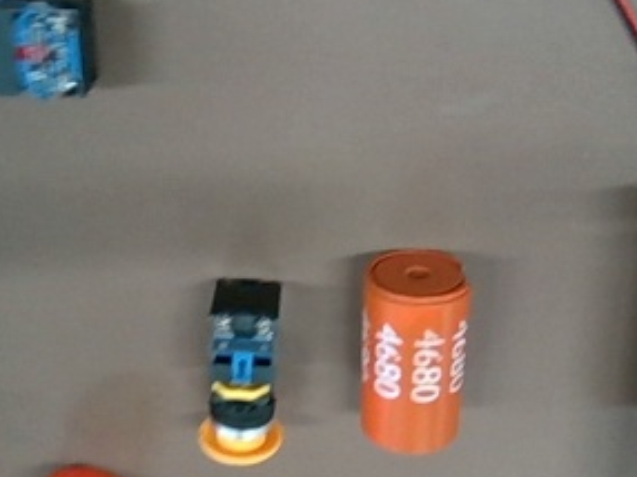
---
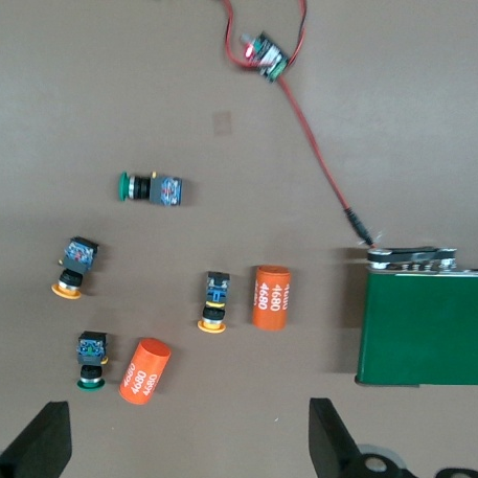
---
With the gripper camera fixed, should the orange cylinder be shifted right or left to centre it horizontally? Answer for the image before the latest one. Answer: Left.
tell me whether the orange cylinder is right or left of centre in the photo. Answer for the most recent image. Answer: Left.
